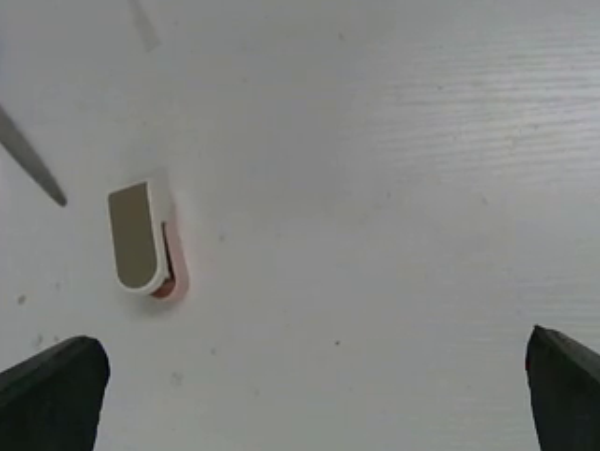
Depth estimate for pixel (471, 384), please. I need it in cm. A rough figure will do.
Estimated at 38 centimetres.
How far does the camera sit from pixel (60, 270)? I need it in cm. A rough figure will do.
About 44 centimetres from the camera.
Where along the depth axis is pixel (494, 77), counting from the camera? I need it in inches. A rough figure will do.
Estimated at 16 inches.
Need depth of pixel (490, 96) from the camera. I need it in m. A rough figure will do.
I'd estimate 0.39 metres.
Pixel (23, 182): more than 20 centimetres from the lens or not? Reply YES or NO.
YES
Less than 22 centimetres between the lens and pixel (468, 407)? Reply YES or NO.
NO
